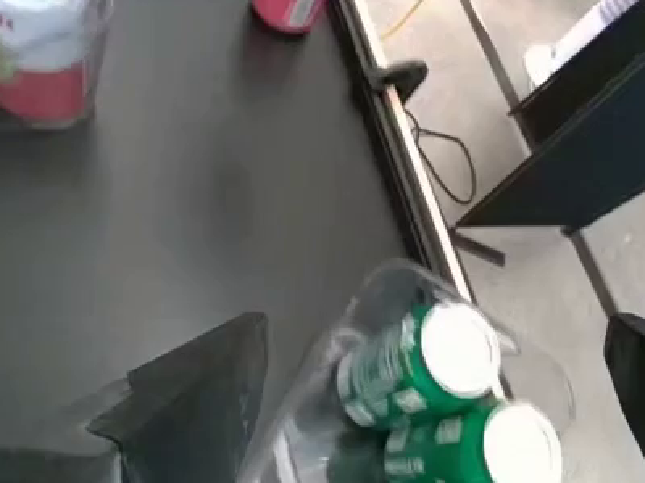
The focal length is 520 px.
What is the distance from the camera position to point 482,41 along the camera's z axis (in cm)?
225.9

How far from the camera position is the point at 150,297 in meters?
0.381

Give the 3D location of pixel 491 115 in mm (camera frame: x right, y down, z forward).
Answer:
(680, -509, 2055)

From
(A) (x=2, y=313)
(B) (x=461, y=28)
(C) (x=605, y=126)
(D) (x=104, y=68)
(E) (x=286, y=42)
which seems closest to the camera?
(A) (x=2, y=313)

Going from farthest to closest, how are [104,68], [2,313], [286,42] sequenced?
1. [286,42]
2. [104,68]
3. [2,313]

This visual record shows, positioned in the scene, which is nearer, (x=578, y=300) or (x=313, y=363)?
(x=313, y=363)

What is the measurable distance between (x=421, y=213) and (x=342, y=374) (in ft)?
0.594

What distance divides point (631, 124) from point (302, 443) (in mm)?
1269

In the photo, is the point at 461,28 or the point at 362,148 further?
the point at 461,28

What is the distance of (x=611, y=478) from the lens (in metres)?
1.430

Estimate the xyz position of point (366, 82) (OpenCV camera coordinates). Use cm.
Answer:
(4.6, -16.0, 53.0)

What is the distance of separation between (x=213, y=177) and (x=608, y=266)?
1.836 metres

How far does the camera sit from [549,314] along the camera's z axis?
1615 mm

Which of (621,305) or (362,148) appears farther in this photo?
(621,305)

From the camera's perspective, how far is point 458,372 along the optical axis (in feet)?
0.957

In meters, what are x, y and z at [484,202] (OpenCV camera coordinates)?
(0.475, -0.115, 1.493)

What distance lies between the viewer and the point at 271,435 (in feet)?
1.201

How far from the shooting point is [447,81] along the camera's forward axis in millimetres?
2036

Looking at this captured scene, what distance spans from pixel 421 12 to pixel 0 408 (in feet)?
7.296

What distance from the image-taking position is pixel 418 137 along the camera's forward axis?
1.827 m

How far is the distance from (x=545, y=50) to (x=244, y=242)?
2495 millimetres

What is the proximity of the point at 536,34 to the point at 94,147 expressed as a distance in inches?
102.14

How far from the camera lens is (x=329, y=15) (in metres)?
0.572
